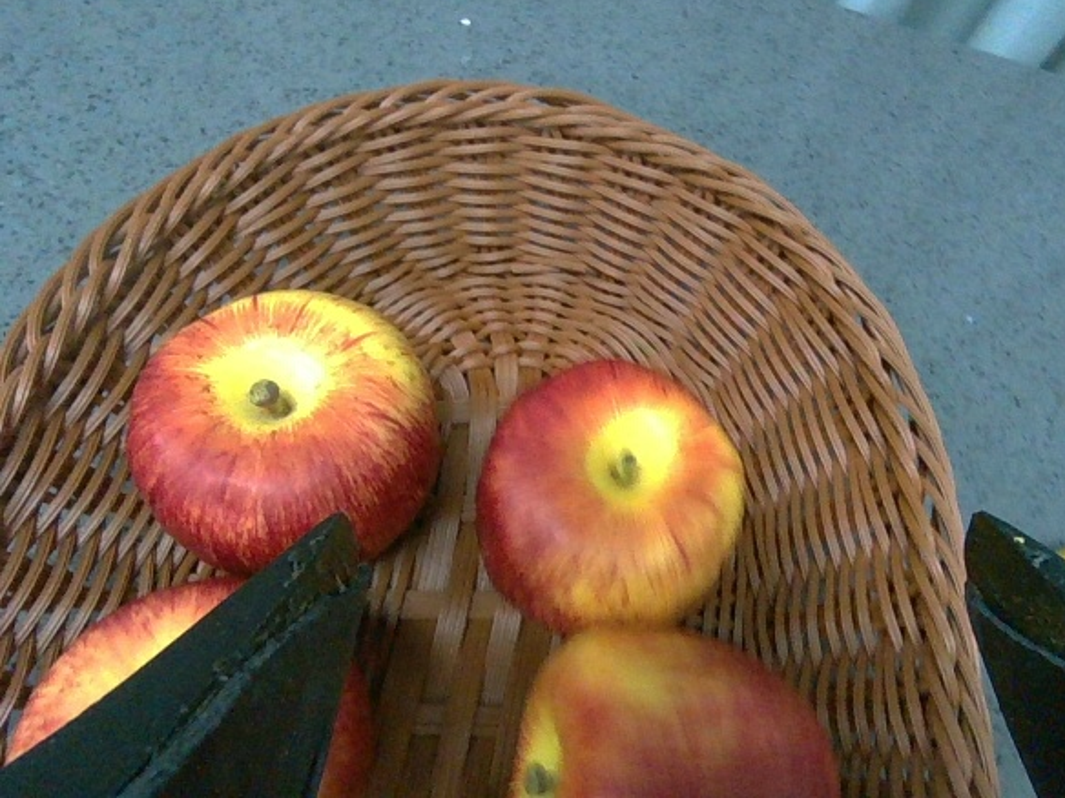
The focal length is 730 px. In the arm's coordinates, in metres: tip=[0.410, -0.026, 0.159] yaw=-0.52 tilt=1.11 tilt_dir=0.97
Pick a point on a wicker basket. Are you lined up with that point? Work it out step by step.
Wicker basket: pixel (537, 232)
Going straight down, the gripper lands at: (565, 641)
Offset right in the image ~ -0.010 m
Offset up in the image ~ 0.148 m
Image right, in the arm's axes = (cos(yaw), sin(yaw)) = (cos(-0.52), sin(-0.52)) = (0.868, -0.497)
Image up, in the arm's axes = (-sin(yaw), cos(yaw)) = (0.497, 0.868)
Move = offset right * image right + offset up * image up = -0.010 * (0.868, -0.497) + 0.148 * (0.497, 0.868) = (0.065, 0.133) m
New position = tip + move = (0.410, -0.026) + (0.065, 0.133) = (0.475, 0.107) m
Distance to move = sqrt(0.065**2 + 0.133**2) = 0.148 m
Lined up (within 0.02 m)? 0.148 >= 0.02, so no
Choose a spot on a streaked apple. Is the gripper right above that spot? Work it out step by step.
Streaked apple: pixel (285, 410)
Going straight down, the gripper lands at: (565, 641)
Offset right in the image ~ -0.068 m
Offset up in the image ~ 0.045 m
Image right, in the arm's axes = (cos(yaw), sin(yaw)) = (cos(-0.52), sin(-0.52)) = (0.868, -0.497)
Image up, in the arm's axes = (-sin(yaw), cos(yaw)) = (0.497, 0.868)
Move = offset right * image right + offset up * image up = -0.068 * (0.868, -0.497) + 0.045 * (0.497, 0.868) = (-0.037, 0.073) m
New position = tip + move = (0.410, -0.026) + (-0.037, 0.073) = (0.373, 0.047) m
Distance to move = sqrt((-0.037)**2 + 0.073**2) = 0.082 m
Lined up (within 0.02 m)? 0.082 >= 0.02, so no
